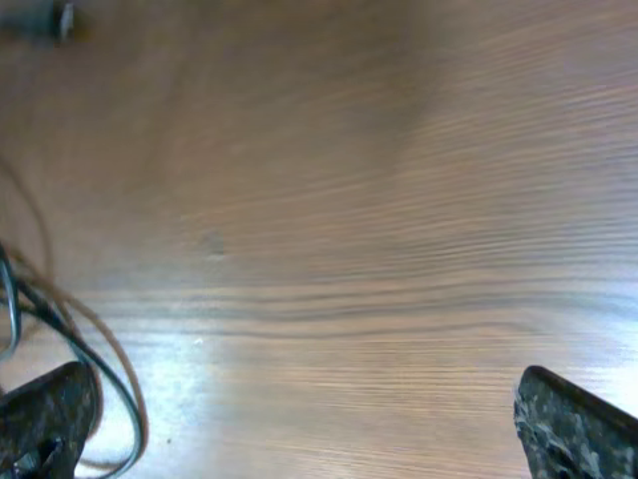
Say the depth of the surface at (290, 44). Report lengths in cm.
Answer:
I'd say 16.8 cm.
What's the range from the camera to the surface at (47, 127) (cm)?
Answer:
23.3 cm from the camera.
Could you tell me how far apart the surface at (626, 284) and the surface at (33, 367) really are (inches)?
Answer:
Just about 14.6 in.
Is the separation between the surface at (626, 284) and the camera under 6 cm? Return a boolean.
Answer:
False
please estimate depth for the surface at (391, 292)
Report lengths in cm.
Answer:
I'd say 18.7 cm.
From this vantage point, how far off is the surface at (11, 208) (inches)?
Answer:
About 10.5 in.
